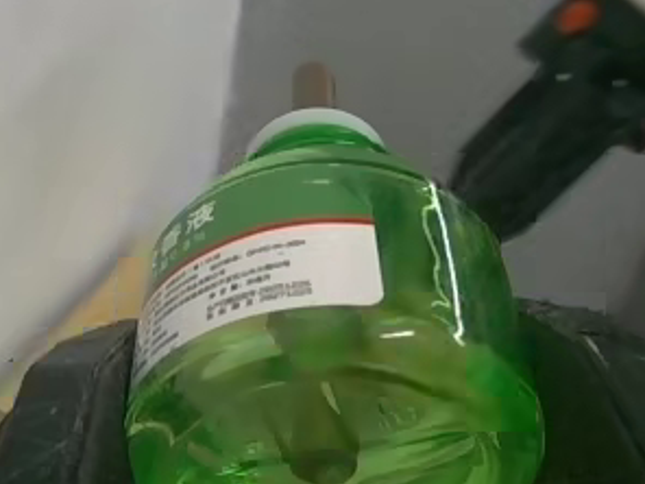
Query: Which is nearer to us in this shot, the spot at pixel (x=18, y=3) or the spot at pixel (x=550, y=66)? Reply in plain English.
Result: The closer one is the spot at pixel (x=550, y=66).
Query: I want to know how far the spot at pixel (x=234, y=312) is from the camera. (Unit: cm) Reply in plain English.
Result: I'd estimate 7.7 centimeters.
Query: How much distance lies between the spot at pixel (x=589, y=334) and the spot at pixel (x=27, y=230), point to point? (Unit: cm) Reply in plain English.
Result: I get 35.5 centimeters.
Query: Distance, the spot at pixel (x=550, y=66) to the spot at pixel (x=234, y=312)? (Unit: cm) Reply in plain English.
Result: I get 24.5 centimeters.
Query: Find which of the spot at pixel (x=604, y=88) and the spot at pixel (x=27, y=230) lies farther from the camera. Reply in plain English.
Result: Probably the spot at pixel (x=27, y=230).
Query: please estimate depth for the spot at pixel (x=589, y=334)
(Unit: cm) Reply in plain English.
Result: The depth is 8.0 centimeters.
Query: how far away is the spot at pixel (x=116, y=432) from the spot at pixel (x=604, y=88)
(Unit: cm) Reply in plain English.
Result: Straight line: 24.9 centimeters.
